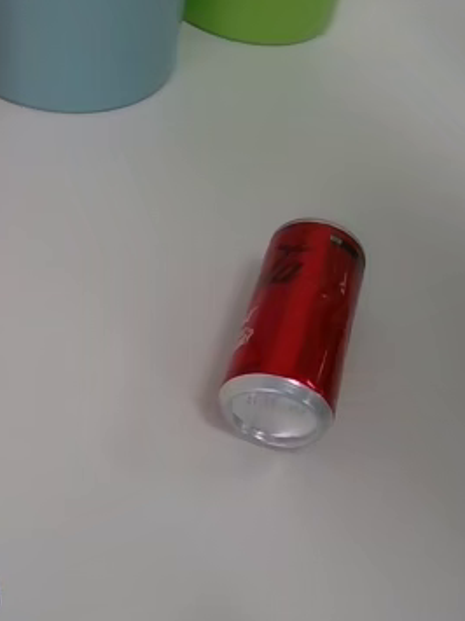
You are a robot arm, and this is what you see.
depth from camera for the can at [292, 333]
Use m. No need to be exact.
0.30 m.

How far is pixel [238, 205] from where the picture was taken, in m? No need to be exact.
0.41 m.

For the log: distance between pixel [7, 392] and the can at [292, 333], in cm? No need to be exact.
13 cm.

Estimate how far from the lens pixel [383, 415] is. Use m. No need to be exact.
0.34 m.

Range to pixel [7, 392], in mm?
313 mm.

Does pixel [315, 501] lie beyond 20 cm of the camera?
Yes.

